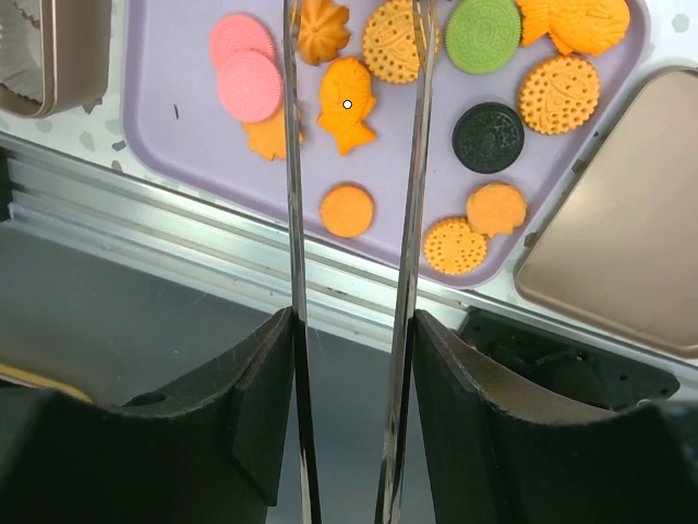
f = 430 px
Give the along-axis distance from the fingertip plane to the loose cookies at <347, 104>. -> 17.9 centimeters
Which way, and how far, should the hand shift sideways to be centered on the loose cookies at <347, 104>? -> left: 0.6 centimeters
